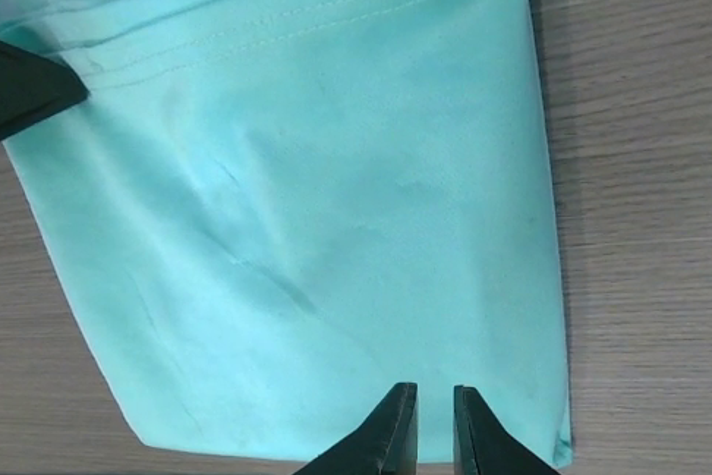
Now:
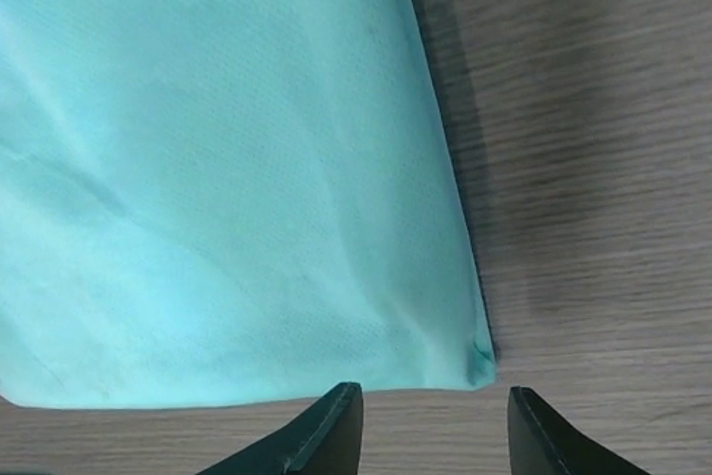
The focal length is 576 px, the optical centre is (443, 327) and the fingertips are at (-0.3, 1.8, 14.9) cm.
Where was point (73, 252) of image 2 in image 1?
[255, 332]
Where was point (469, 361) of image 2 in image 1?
[554, 446]
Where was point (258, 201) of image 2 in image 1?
[417, 314]
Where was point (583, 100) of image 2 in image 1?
[651, 274]
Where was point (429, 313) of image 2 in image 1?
[533, 408]
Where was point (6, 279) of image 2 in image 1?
[185, 345]
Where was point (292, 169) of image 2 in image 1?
[449, 296]
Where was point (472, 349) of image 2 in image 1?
[557, 438]
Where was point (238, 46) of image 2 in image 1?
[430, 214]
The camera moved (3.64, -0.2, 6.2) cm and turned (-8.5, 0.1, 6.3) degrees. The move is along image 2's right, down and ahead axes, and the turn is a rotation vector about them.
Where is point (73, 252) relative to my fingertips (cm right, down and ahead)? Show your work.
Same point in image 1: (255, 332)
Lens distortion: small
Corrected for the turn = (255, 332) rotated by (8.5, -0.1, -6.3) degrees = (250, 267)
Disparity in x = 250 - 73 = 177 px
Pixels from centre = 250 - 443 = -193 px
Depth = (focal length × move right - pixels from centre × move ahead) / disparity = (576 × 3.64 - (-193) × 6.2) / 177 = (2096.64 - (-1196.6)) / 177 = 3293.24 / 177 = 18.6 cm
Right of the camera ≈ -12.1 cm
Down from the camera ≈ -2.4 cm
From the fingertips = (right, down, depth) - fingertips = (-12.1, -2.4, 18.6) - (-0.3, 1.8, 14.9) = (-11.8, -4.2, 3.7) cm
Between the fingers? no
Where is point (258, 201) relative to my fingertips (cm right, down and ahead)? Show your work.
Same point in image 1: (417, 314)
Lens distortion: small
Corrected for the turn = (417, 314) rotated by (8.5, -0.1, -6.3) degrees = (410, 231)
Disparity in x = 410 - 258 = 152 px
Pixels from centre = 410 - 443 = -33 px
Depth = (focal length × move right - pixels from centre × move ahead) / disparity = (576 × 3.64 - (-33) × 6.2) / 152 = (2096.64 - (-204.6)) / 152 = 2301.24 / 152 = 15.1 cm
Right of the camera = (x - centre x) × depth / focal length = (258 - 443) × 15.1 / 576 = -4.8 cm
Down from the camera = (y - centre y) × depth / focal length = (201 - 327) × 15.1 / 576 = -3.3 cm
From the fingertips = (right, down, depth) - fingertips = (-4.8, -3.3, 15.1) - (-0.3, 1.8, 14.9) = (-4.5, -5.1, 0.2) cm
Between the fingers? no
